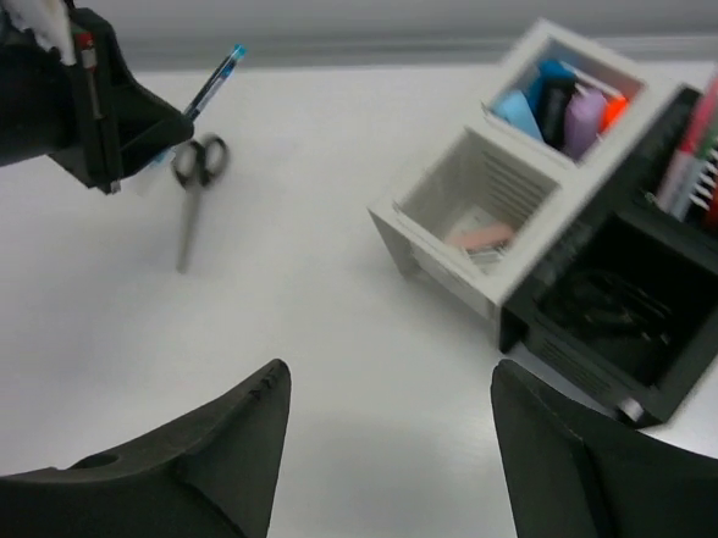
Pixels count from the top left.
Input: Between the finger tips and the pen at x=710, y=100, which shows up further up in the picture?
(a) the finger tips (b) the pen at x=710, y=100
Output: b
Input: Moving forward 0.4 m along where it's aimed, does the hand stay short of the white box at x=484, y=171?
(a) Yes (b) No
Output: b
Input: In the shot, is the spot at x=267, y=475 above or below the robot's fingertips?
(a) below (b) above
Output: a
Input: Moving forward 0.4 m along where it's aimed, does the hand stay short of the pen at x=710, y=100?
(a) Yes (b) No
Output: b
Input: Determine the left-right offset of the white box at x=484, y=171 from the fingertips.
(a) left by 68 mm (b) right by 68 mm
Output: b
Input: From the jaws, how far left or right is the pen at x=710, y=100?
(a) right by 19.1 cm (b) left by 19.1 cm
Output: a
